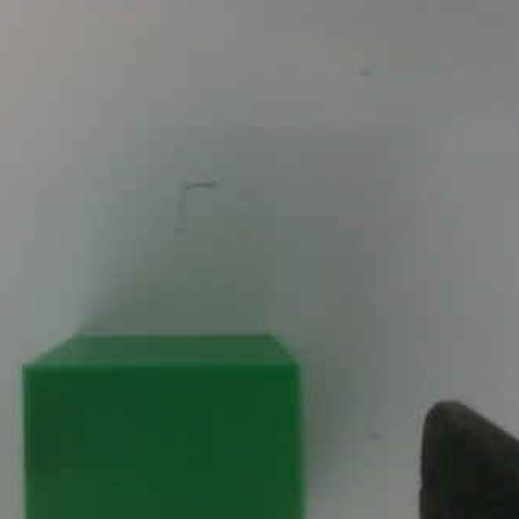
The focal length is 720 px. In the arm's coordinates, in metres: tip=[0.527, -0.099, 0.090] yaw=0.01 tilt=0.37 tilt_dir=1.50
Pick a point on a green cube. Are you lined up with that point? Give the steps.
Green cube: at (160, 447)
Where the gripper would land: (204, 446)
Gap right in the image ≈ -0.008 m
Gap up in the image ≈ 0.000 m
Image right, in the arm's axes = (cos(yaw), sin(yaw)) = (cos(0.01), sin(0.01)) = (1.000, 0.010)
Image up, in the arm's axes = (-sin(yaw), cos(yaw)) = (-0.010, 1.000)
Move = gap right × image right + gap up × image up = -0.008 × (1.000, 0.010) + 0.000 × (-0.010, 1.000) = (-0.008, 0.000) m
New position = tip + move = (0.527, -0.099) + (-0.008, 0.000) = (0.519, -0.099) m
Distance to move = √((-0.008)² + 0.000²) = 0.008 m
Lined up (within 0.02 m)? 0.008 < 0.02, so yes
